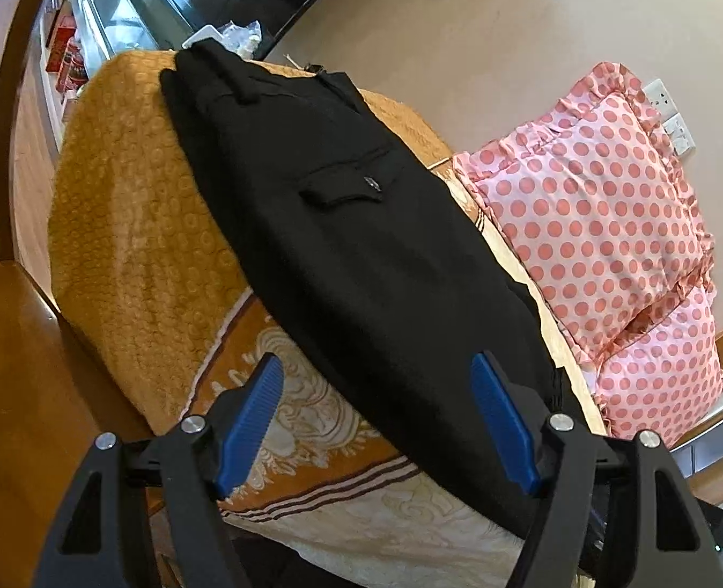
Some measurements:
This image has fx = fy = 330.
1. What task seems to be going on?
Folding or handling clothing
2. What's the z-distance of the point at x=561, y=441 from the camera? Roughly is fine. Reply in plain English.
Looks like 62 mm.
3. Let me know the depth of the point at x=289, y=208. Roughly is fine. Reply in plain English.
I'd say 115 mm.
4. Not the pixel distance, the real one: how far is the point at x=561, y=441 from the point at x=129, y=226? Roughly is fine. Reply in plain English.
About 214 mm, straight-line.
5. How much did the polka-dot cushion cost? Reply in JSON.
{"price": null, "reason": "can't tell from the photo"}
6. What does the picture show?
A black garment lies folded lengthwise on a patterned gold and cream cover, with pink polka-dot cushions beside it and gripper fingers with blue pads in front.
7. Estimate how far from the lens the point at x=129, y=226 is. Roughly is fine. Reply in plain English.
Around 152 mm.
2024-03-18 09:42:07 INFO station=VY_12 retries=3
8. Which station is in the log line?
VY_12
